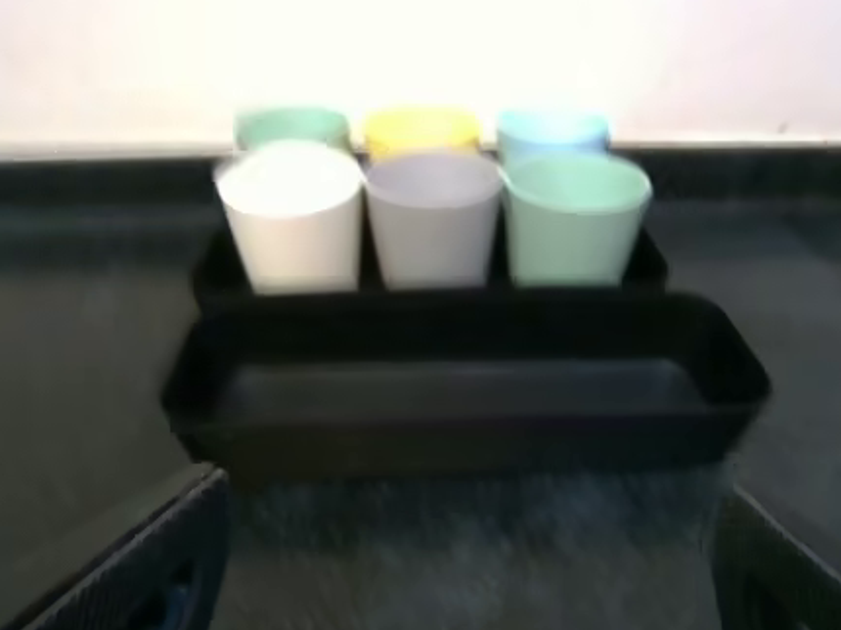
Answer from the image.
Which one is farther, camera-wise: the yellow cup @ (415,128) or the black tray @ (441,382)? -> The farther one is the yellow cup.
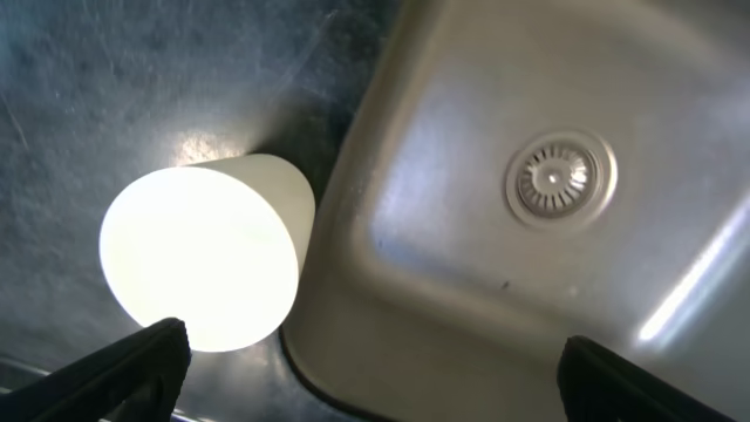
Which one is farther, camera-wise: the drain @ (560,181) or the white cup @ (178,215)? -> The farther one is the drain.
